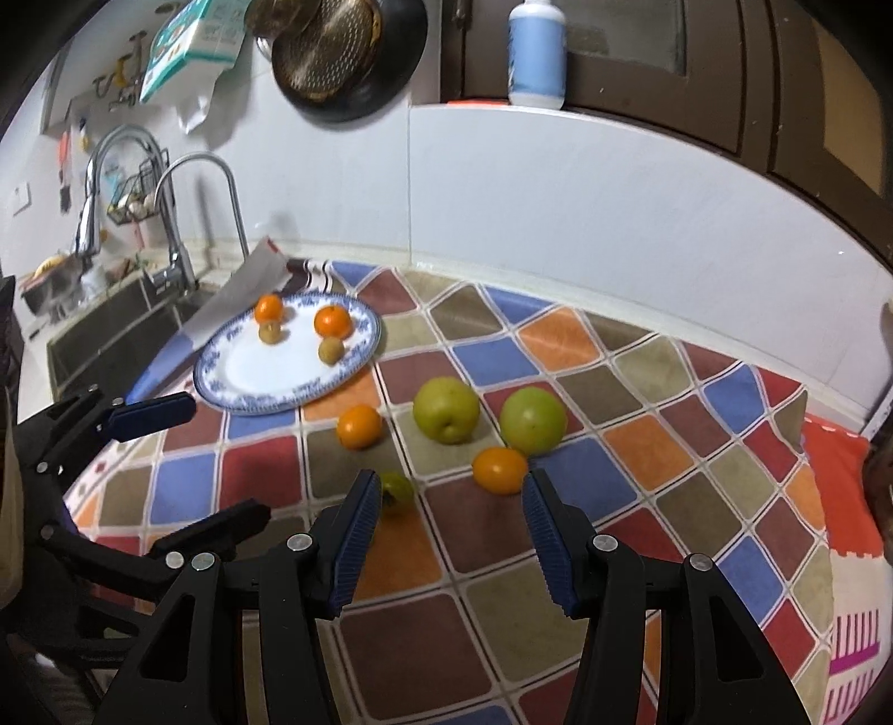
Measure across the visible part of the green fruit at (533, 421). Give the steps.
Real span: about 4.9 cm
Endpoints: (503, 405), (562, 437)
Apparent span = sqrt((562 - 503)^2 + (437 - 405)^2) = 67 px
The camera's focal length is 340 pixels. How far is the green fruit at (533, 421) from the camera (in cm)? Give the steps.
Distance = focal length * real span / apparent span = 340 * 4.9 / 67 = 24.9 cm
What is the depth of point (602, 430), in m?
0.273
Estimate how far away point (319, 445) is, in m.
0.254
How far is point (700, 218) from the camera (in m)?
0.242
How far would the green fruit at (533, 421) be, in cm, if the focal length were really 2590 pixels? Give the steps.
Distance = focal length * real span / apparent span = 2590 * 4.9 / 67 = 189.4 cm
